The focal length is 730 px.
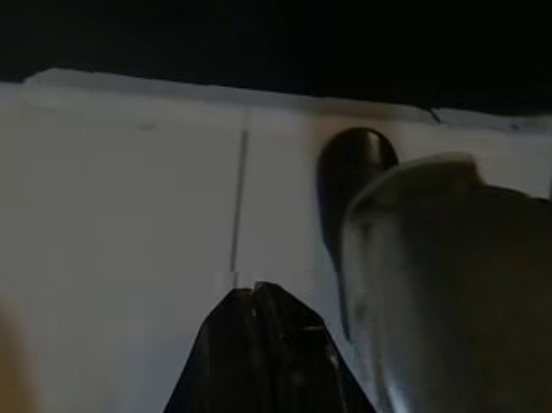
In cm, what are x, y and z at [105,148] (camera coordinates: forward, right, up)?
(57.8, -13.8, 4.7)

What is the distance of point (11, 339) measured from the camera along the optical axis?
0.58m

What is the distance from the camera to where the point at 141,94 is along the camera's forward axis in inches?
22.61

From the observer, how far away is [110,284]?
1.934ft

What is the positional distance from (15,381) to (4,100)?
0.23 meters

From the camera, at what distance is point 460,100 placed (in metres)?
0.61

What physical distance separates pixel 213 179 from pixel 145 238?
0.245ft

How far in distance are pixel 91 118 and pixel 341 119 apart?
20.2 cm

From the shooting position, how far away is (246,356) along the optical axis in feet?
0.28

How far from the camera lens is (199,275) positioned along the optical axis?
0.60m

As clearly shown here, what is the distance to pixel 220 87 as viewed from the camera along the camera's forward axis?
58.1 centimetres

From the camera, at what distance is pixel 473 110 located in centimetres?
61.0

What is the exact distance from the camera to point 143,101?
0.57 m

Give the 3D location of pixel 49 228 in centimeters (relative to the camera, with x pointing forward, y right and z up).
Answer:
(58.0, -18.6, -1.8)

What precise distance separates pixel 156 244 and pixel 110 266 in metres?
0.04

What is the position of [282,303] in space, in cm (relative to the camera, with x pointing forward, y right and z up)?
(9.2, 0.1, -1.2)
